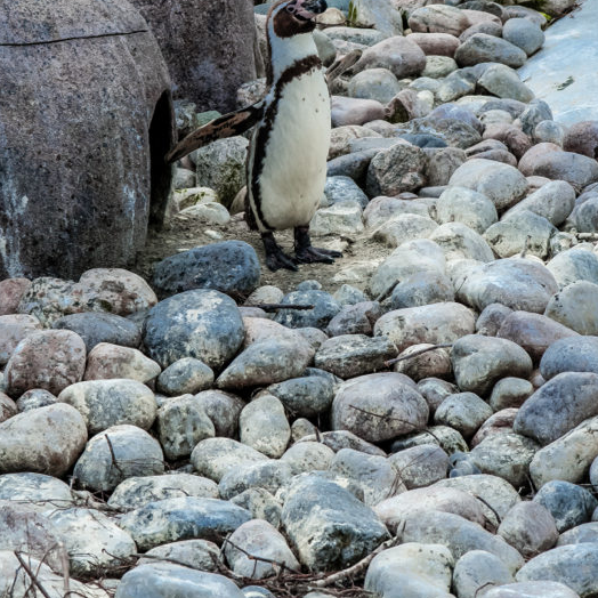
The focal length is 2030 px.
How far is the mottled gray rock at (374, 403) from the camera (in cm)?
561.7
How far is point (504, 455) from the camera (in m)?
5.242
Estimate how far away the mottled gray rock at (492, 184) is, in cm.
900.0
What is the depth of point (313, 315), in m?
7.086
